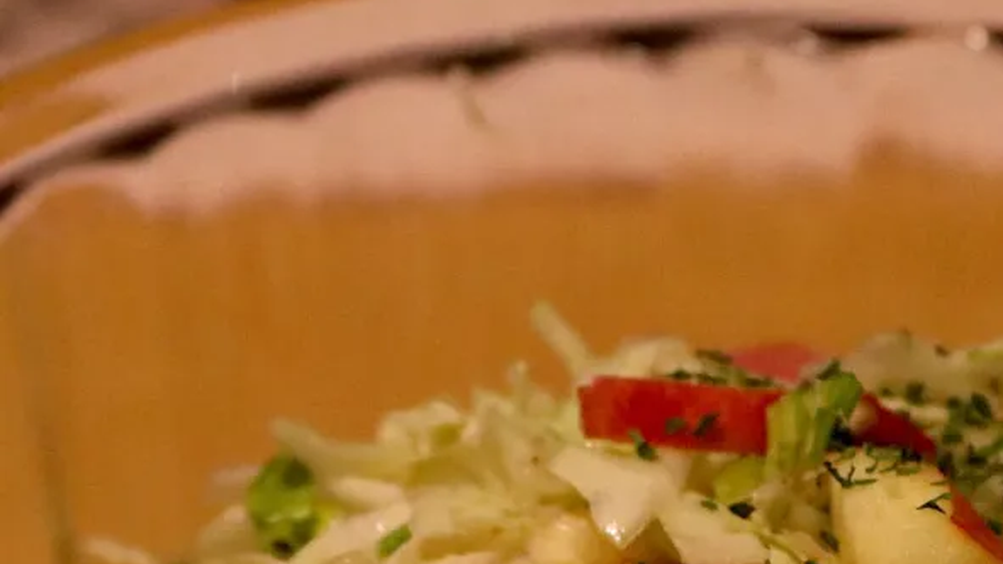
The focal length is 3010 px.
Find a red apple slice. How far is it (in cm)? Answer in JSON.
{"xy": [720, 418], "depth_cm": 33.3}
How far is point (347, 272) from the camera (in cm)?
41.9
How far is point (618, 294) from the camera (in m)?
0.448
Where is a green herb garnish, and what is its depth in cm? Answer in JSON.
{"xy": [284, 505], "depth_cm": 35.3}
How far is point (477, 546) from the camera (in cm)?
32.7
